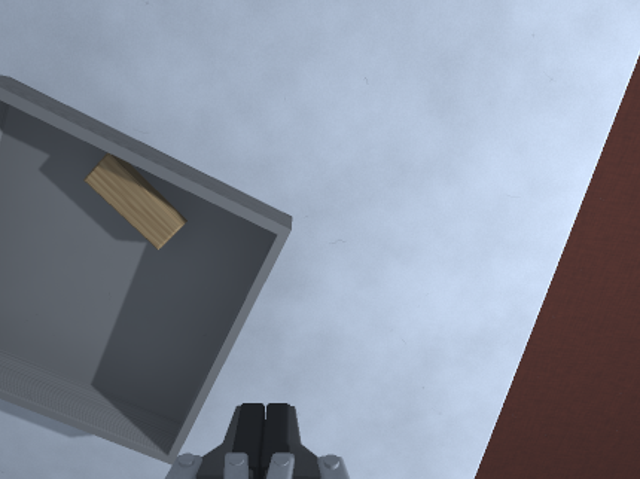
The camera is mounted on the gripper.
Alignment to the block, two components please: lateral and vertical. Measure in mm. Answer in a sentence. -> Depth aside, aligning with the block needs a move of 67 millimetres left and 72 millimetres up.
How far is the tray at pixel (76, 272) from where the fingertips are? Measure in mm. Answer in a sentence. -> Measured at the fingertips, my distance to the tray is 142 millimetres.
How far sideways must you move the gripper to be aligned with the spot at pixel (404, 20)? Measure in mm. Answer in a sentence. -> The sideways correction needed to align the end effector with the spot at pixel (404, 20) is 60 millimetres right.
What depth does the camera see the block at? Measure in mm. Answer in a sentence. -> The block sits 205 millimetres from the camera.
